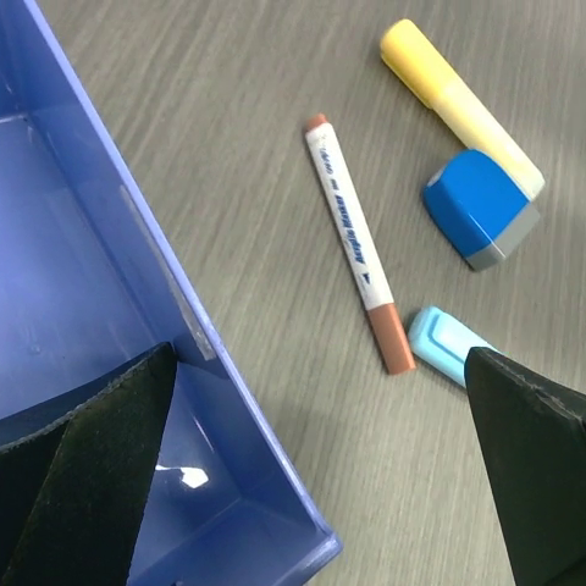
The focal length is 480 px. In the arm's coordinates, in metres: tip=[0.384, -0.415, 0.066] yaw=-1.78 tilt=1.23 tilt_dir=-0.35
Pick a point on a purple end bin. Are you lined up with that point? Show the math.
Purple end bin: pixel (55, 307)
Spot straight below the gripper: (284, 376)
Offset right in the image ≈ -0.082 m
Offset up in the image ≈ 0.017 m
Image right, in the arm's axes = (cos(yaw), sin(yaw)) = (cos(-1.78), sin(-1.78)) = (-0.208, -0.978)
Image up, in the arm's axes = (-sin(yaw), cos(yaw)) = (0.978, -0.208)
Move = offset right × image right + offset up × image up = -0.082 × (-0.208, -0.978) + 0.017 × (0.978, -0.208) = (0.034, 0.077) m
Target = tip + move = (0.384, -0.415) + (0.034, 0.077) = (0.418, -0.338) m
Length of the move = √(0.034² + 0.077²) = 0.084 m
Lined up (within 0.02 m)? 0.084 ≥ 0.02, so no
